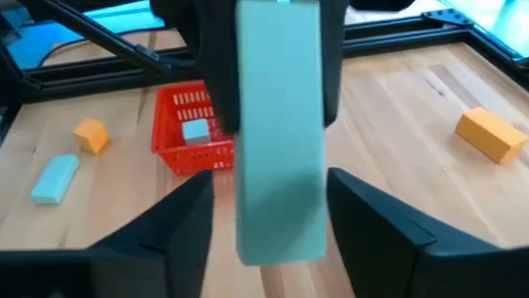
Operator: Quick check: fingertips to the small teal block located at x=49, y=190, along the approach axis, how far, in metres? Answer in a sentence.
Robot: The axial distance from the jaws to the small teal block located at x=49, y=190 is 0.22 metres.
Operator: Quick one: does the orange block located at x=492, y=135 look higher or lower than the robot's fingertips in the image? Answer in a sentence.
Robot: The orange block located at x=492, y=135 is higher in the image.
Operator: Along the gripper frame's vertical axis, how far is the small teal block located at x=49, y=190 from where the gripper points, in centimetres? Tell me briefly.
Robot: Go 14 centimetres down.
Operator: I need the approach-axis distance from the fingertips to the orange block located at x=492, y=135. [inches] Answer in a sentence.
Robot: The axial distance from the jaws to the orange block located at x=492, y=135 is 10 inches.
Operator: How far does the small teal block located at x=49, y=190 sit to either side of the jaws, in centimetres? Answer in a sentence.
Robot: The sideways correction needed to align the end effector with the small teal block located at x=49, y=190 is 23 centimetres to the left.
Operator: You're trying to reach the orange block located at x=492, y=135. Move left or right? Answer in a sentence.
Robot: The side of the gripper that the orange block located at x=492, y=135 is on is the right.
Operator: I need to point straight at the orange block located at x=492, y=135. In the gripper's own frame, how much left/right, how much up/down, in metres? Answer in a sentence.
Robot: The gripper should go 0.27 metres to the right and 0.08 metres down.
